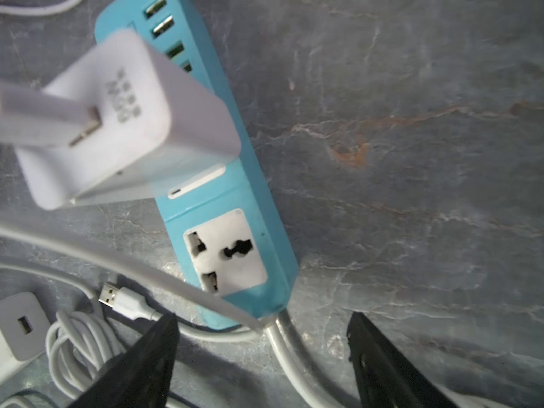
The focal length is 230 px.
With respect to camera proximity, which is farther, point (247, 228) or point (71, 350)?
point (71, 350)

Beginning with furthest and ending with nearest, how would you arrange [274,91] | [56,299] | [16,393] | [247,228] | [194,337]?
[16,393] > [56,299] > [194,337] > [274,91] > [247,228]

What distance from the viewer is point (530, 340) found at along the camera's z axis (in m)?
0.113

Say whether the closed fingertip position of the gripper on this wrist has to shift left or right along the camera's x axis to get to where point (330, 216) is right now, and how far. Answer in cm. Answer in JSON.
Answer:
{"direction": "right", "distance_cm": 3.6}

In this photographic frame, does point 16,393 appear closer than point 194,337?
No

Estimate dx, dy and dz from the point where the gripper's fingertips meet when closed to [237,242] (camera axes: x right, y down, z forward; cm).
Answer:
(-1.1, -3.2, 0.6)

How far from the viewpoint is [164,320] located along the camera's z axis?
0.276 ft

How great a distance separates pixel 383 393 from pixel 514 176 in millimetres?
103

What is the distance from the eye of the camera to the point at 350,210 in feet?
0.400

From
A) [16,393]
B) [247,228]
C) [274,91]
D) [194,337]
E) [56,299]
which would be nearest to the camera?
[247,228]

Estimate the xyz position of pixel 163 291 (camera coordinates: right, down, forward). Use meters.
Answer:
(-0.073, 0.055, 0.151)

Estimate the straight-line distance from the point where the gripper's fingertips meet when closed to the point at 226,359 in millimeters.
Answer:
69

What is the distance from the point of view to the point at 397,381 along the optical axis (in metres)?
0.066

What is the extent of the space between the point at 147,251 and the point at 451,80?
18.9cm

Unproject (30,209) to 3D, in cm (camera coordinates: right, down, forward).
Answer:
(-19.0, 0.4, 16.9)

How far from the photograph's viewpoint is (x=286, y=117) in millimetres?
124

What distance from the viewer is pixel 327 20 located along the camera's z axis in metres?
0.115

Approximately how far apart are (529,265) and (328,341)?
9.8cm

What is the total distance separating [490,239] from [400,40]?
96 mm

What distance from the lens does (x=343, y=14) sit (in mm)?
113

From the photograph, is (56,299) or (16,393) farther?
(16,393)

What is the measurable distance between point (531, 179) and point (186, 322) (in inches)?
7.64

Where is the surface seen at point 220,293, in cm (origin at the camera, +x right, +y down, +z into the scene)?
(-2.4, 3.9, 10.5)

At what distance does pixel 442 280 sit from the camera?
0.384 feet

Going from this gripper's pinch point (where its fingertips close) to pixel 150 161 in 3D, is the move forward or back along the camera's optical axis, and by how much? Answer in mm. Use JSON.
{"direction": "back", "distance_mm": 36}

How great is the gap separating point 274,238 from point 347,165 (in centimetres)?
5.3

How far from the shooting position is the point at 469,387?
0.392ft
